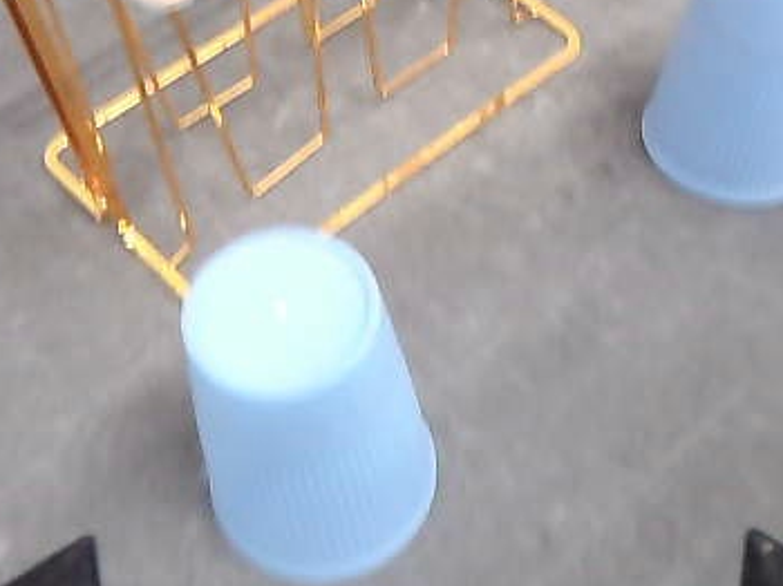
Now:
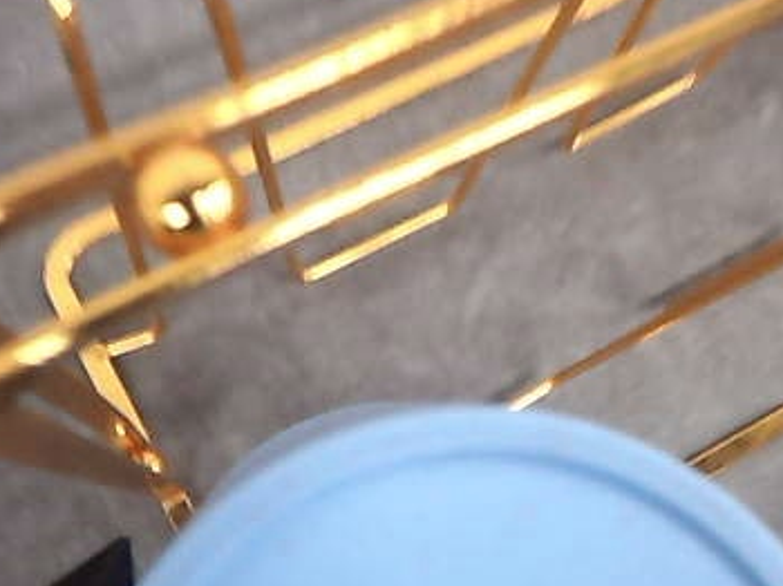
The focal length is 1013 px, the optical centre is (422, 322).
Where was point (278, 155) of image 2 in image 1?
[159, 85]
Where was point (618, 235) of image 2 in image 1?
[351, 76]
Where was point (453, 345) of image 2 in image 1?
[270, 141]
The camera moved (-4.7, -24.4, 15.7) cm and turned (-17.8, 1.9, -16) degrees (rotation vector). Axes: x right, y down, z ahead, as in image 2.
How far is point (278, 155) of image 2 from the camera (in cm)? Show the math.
Same point in image 1: (159, 85)
Lens distortion: small
With the camera's turn undone = (159, 85) rotated by (17.8, -1.9, 16) degrees = (217, -370)
Shift in y = -370 - 155 = -525 px
Pixels from centre = -370 - 322 = -692 px
Depth = (focal length · move down - pixels from centre · move ahead) / shift = (1013 · (-24.4) - (-692) · 15.7) / (-525) = (-24717.2 - (-10864.4)) / (-525) = -13852.8 / (-525) = 26.4 cm
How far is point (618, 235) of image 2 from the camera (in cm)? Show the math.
Same point in image 1: (351, 76)
Lens distortion: small
With the camera's turn undone = (351, 76) rotated by (17.8, -1.9, 16) degrees = (434, -311)
Shift in y = -311 - 235 = -546 px
Pixels from centre = -311 - 322 = -633 px
Depth = (focal length · move down - pixels from centre · move ahead) / shift = (1013 · (-24.4) - (-633) · 15.7) / (-546) = (-24717.2 - (-9938.1)) / (-546) = -14779.1 / (-546) = 27.1 cm
